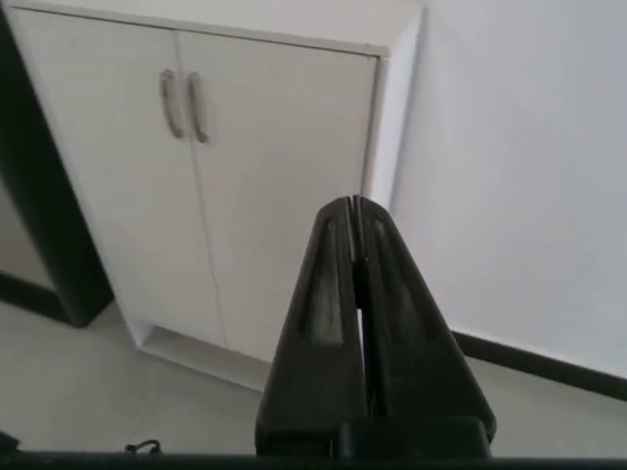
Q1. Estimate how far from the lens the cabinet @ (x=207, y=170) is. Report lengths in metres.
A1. That's 0.758 metres.

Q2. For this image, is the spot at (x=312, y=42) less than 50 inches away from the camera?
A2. yes

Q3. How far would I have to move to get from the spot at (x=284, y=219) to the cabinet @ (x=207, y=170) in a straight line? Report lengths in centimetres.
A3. Around 16.3 centimetres, point to point.

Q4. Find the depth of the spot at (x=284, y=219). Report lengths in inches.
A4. Maybe 30.7 inches.

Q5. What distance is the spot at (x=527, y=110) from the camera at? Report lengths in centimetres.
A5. The spot at (x=527, y=110) sits about 80.5 centimetres away.

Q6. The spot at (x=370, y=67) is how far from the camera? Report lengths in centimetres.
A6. Its depth is about 56.5 centimetres.

